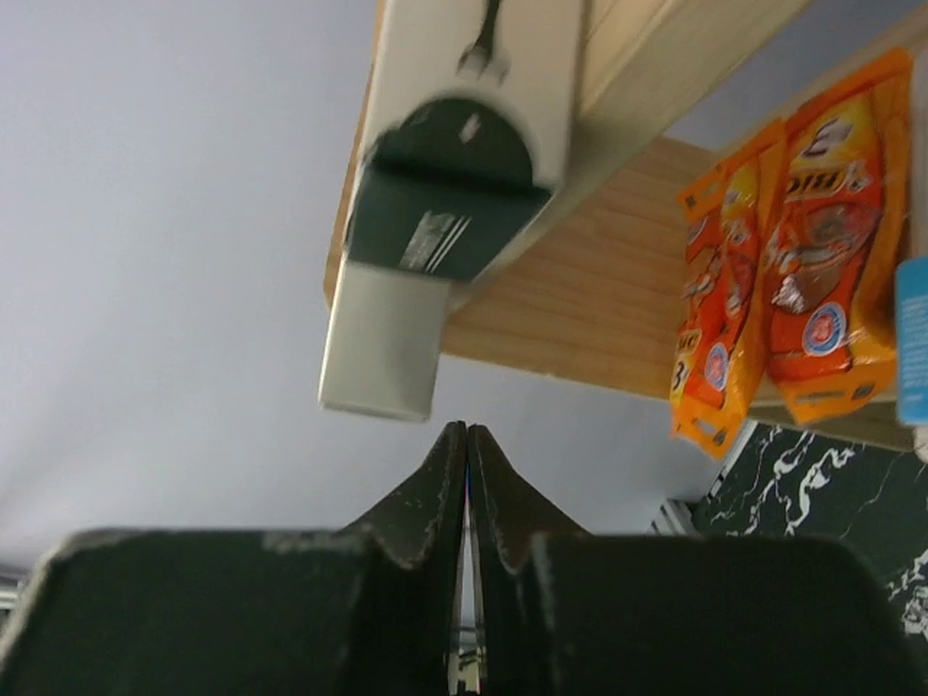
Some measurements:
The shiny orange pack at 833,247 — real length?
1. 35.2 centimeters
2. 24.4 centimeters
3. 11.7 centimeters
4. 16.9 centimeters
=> 4.
